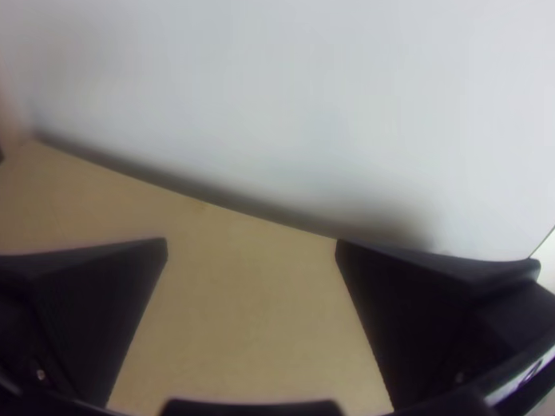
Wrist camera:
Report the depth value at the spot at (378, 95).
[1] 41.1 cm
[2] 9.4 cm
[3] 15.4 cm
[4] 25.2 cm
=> 1
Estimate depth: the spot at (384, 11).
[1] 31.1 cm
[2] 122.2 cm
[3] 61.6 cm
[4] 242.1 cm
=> 1
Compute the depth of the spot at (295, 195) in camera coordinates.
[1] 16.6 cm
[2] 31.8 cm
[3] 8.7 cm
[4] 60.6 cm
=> 4
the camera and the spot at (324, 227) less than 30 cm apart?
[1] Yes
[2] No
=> 2
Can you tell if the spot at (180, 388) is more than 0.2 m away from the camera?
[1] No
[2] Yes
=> 2
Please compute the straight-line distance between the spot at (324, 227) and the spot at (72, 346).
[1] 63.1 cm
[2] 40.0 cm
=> 1
